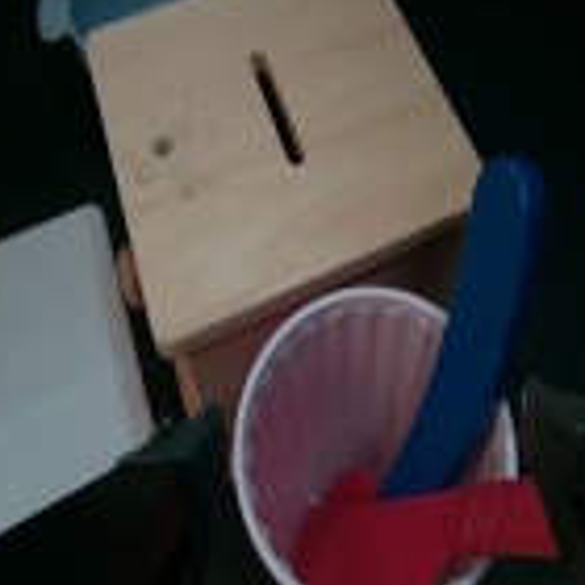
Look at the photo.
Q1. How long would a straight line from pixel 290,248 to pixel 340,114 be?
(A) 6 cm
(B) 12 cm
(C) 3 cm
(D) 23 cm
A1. (A)

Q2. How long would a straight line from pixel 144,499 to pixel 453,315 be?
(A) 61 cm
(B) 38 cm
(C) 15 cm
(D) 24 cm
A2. (C)

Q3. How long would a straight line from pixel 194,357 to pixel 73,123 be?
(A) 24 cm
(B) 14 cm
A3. (A)

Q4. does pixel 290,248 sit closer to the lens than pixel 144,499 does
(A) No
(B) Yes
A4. (A)

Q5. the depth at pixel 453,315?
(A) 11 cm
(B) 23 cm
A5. (B)

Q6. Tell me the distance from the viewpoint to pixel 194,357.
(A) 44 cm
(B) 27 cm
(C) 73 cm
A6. (B)

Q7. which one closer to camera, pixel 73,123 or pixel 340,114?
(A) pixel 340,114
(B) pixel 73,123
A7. (A)

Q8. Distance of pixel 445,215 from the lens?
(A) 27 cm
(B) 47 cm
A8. (A)

